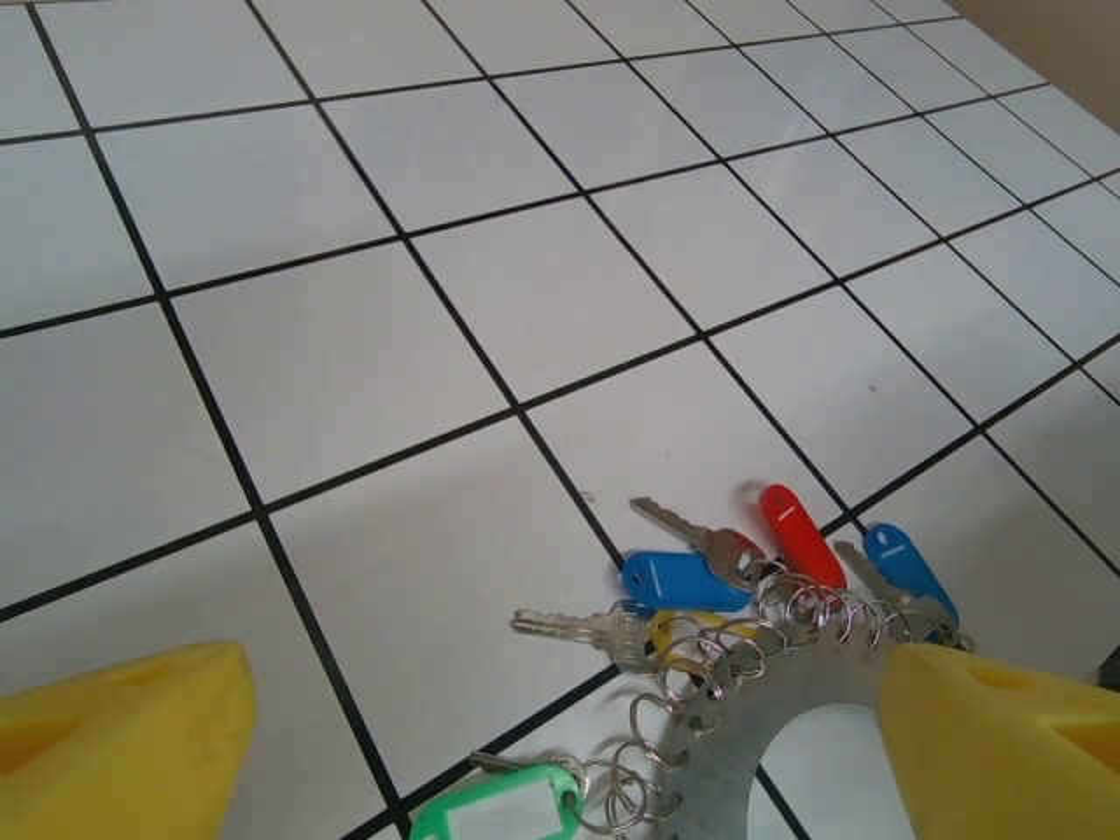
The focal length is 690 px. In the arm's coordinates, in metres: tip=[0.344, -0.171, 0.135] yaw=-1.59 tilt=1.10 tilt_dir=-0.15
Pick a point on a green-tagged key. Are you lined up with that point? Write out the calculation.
Green-tagged key: pixel (531, 804)
Where the gripper would land if it went straight down: (457, 798)
Error right in the picture: about 0.021 m
Error up in the picture: about -0.001 m
Picture right, in the arm's axes = (cos(yaw), sin(yaw)) = (cos(-1.59), sin(-1.59)) = (-0.019, -1.000)
Picture up, in the arm's axes = (-sin(yaw), cos(yaw)) = (1.000, -0.019)
Move = error right * picture right + error up * picture up = 0.021 * (-0.019, -1.000) + (-0.001) * (1.000, -0.019) = (-0.001, -0.021) m
Goal = tip + move = (0.344, -0.171) + (-0.001, -0.021) = (0.343, -0.192) m
Distance to move = sqrt((-0.001)^2 + (-0.021)^2) = 0.021 m
Lined up (within 0.02 m)? 0.021 >= 0.02, so no
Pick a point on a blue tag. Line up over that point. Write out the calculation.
Blue tag: pixel (658, 578)
Where the gripper would land if it went straight down: (457, 798)
Error right in the picture: about 0.063 m
Error up in the picture: about 0.068 m
Picture right, in the arm's axes = (cos(yaw), sin(yaw)) = (cos(-1.59), sin(-1.59)) = (-0.019, -1.000)
Picture up, in the arm's axes = (-sin(yaw), cos(yaw)) = (1.000, -0.019)
Move = error right * picture right + error up * picture up = 0.063 * (-0.019, -1.000) + 0.068 * (1.000, -0.019) = (0.067, -0.064) m
Goal = tip + move = (0.344, -0.171) + (0.067, -0.064) = (0.411, -0.235) m
Distance to move = sqrt(0.067^2 + (-0.064)^2) = 0.093 m
Lined up before the move (within 0.02 m)? 0.093 >= 0.02, so no
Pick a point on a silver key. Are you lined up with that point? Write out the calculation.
Silver key: pixel (620, 630)
Where the gripper would land if it went straight down: (457, 798)
Error right in the picture: about 0.050 m
Error up in the picture: about 0.051 m
Picture right, in the arm's axes = (cos(yaw), sin(yaw)) = (cos(-1.59), sin(-1.59)) = (-0.019, -1.000)
Picture up, in the arm's axes = (-sin(yaw), cos(yaw)) = (1.000, -0.019)
Move = error right * picture right + error up * picture up = 0.050 * (-0.019, -1.000) + 0.051 * (1.000, -0.019) = (0.050, -0.051) m
Goal = tip + move = (0.344, -0.171) + (0.050, -0.051) = (0.394, -0.222) m
Distance to move = sqrt(0.050^2 + (-0.051)^2) = 0.071 m
Lined up (within 0.02 m)? 0.071 >= 0.02, so no
